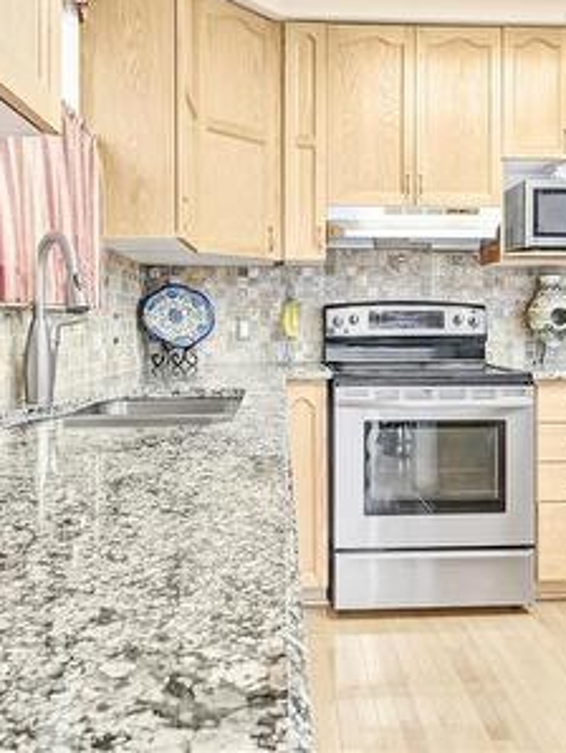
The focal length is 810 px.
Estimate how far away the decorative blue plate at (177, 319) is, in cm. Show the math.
Opposite edges: (137, 316), (216, 316)
Actual size: about 33.3 cm
Size in pixels = 216 - 137 = 79 px
Distance from the camera = focal length * actual size / size in pixels = 810 * 33.3 / 79 = 341.4 cm
